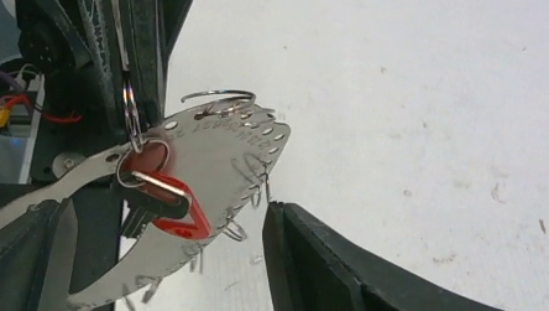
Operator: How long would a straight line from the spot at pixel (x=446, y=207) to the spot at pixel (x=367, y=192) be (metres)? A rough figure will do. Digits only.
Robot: 0.07
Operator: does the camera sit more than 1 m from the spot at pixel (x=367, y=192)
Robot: No.
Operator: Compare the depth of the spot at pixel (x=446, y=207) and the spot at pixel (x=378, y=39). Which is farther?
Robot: spot at pixel (x=378, y=39)
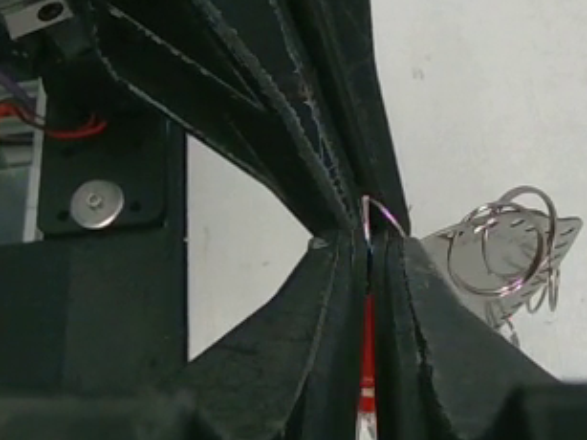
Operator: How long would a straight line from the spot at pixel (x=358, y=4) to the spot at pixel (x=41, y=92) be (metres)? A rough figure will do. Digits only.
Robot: 0.38
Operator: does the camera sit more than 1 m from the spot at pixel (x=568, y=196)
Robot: No.
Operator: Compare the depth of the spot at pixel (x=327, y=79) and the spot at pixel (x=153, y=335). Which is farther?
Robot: spot at pixel (x=153, y=335)
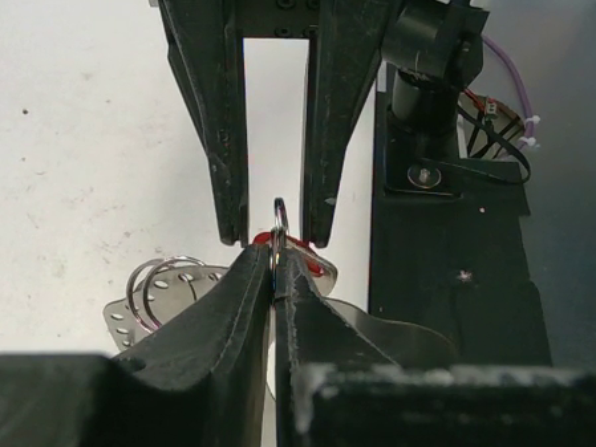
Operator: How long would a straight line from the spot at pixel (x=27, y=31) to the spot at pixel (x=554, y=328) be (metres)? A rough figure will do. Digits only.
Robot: 0.66
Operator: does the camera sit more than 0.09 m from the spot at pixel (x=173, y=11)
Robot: Yes.
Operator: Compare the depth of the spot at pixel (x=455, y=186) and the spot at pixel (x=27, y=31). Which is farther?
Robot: spot at pixel (x=27, y=31)
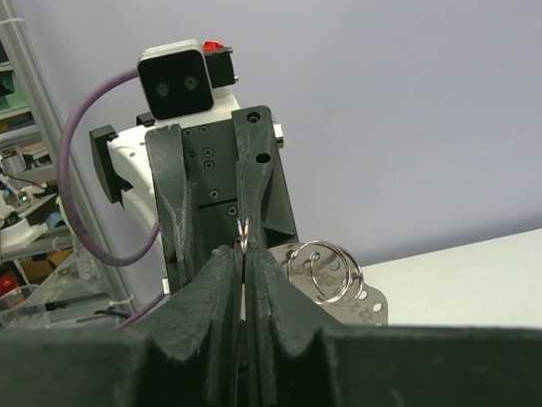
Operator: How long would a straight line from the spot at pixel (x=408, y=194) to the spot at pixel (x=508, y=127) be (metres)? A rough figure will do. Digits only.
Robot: 0.19
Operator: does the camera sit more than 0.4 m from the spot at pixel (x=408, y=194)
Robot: Yes.
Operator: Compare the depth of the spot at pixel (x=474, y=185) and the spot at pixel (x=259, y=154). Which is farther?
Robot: spot at pixel (x=474, y=185)
